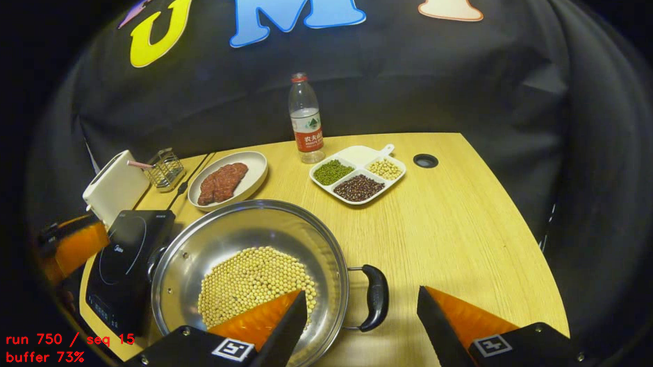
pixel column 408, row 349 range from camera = 16.3 cm
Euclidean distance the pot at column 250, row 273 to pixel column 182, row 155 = 61.4 cm
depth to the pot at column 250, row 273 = 28.0 cm
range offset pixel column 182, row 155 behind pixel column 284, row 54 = 21.2 cm
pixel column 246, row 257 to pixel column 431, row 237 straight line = 27.8 cm
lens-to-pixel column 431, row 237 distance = 28.4 cm
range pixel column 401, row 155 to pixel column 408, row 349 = 42.5 cm
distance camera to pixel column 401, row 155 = 47.4 cm
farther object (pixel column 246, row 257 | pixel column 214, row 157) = Pixel column 214, row 157
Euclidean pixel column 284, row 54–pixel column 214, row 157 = 39.7 cm
